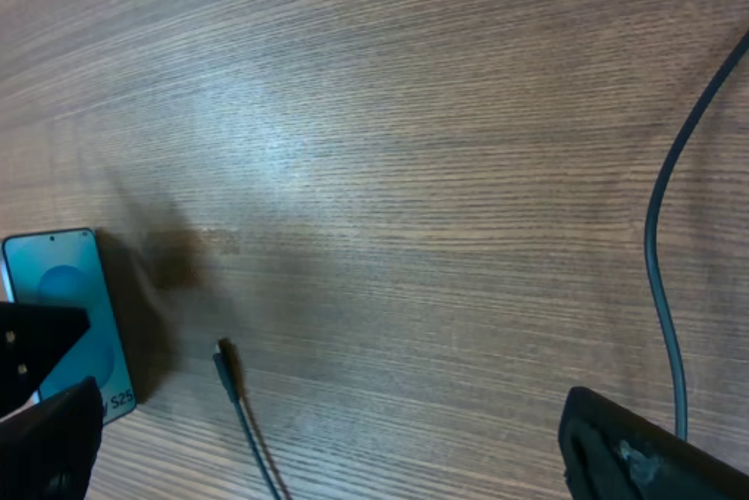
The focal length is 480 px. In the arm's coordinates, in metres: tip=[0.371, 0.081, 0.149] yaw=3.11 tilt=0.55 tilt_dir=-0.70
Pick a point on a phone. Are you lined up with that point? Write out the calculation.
Phone: at (50, 259)
Spot straight below the gripper: (472, 276)
Error right in the image ≈ -0.284 m
Error up in the image ≈ -0.007 m (as if seen from straight overhead; perspective puts the point's pixel above the landing spot)
Image right, in the arm's axes = (cos(yaw), sin(yaw)) = (cos(3.11), sin(3.11)) = (-1.000, 0.032)
Image up, in the arm's axes = (-sin(yaw), cos(yaw)) = (-0.032, -1.000)
Move = error right × image right + error up × image up = -0.284 × (-1.000, 0.032) + (-0.007) × (-0.032, -1.000) = (0.284, -0.002) m
Goal = tip + move = (0.371, 0.081) + (0.284, -0.002) = (0.655, 0.079) m
Length of the move = √(0.284² + (-0.002)²) = 0.284 m
Lined up (within 0.02 m)? 0.284 ≥ 0.02, so no
